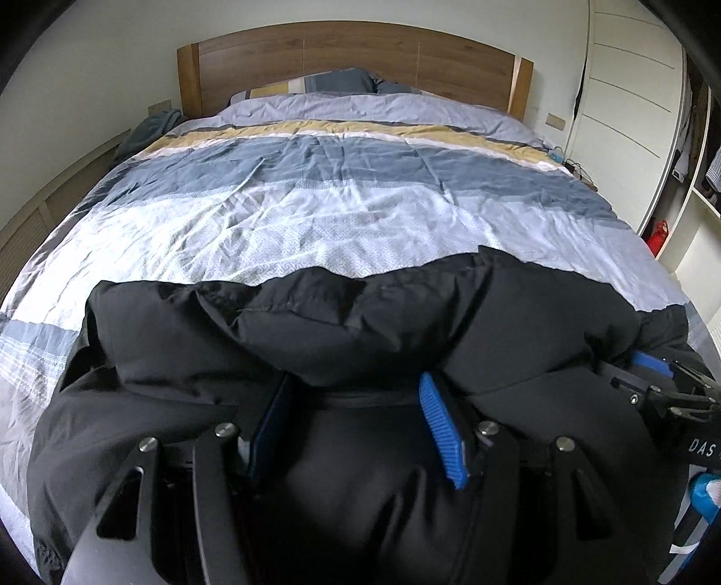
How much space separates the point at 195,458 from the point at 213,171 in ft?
1.885

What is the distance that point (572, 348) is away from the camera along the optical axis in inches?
4.04

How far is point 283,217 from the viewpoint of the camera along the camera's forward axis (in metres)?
0.342

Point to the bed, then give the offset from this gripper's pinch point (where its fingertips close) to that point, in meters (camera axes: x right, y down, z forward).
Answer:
(352, 216), offset (-0.005, -0.150, 0.219)

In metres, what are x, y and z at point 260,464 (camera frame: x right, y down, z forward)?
(-0.028, 0.046, 0.068)

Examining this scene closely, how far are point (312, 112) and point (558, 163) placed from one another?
37.19 inches

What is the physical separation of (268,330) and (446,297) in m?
0.081

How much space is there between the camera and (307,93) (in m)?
0.844

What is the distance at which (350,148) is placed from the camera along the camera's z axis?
564 millimetres

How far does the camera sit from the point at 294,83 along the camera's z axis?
90.4 centimetres

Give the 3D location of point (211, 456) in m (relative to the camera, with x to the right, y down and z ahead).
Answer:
(-0.040, 0.042, 0.061)

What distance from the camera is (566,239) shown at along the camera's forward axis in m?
0.366

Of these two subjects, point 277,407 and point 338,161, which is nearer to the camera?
point 277,407

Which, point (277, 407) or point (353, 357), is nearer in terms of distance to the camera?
point (277, 407)

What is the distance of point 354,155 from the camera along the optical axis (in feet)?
1.737

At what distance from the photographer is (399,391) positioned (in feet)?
0.412

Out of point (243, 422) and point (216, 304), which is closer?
point (243, 422)

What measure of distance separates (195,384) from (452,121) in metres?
1.112
